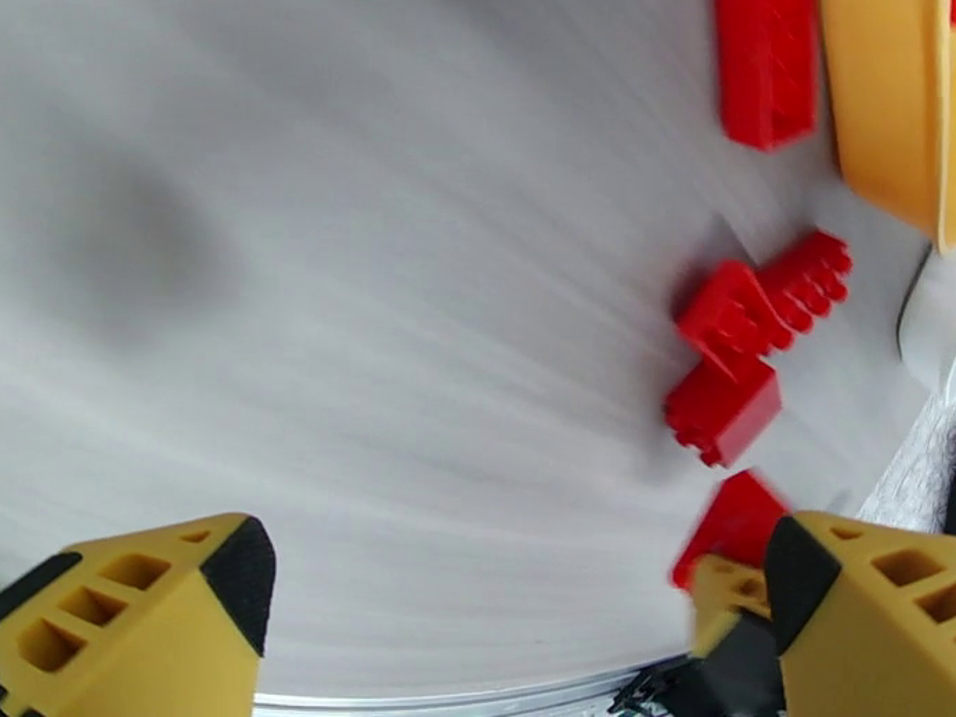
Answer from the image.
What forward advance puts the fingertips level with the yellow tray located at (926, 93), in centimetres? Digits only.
11.1

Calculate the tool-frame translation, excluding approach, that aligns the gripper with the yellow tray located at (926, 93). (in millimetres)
151 to the right and 73 up

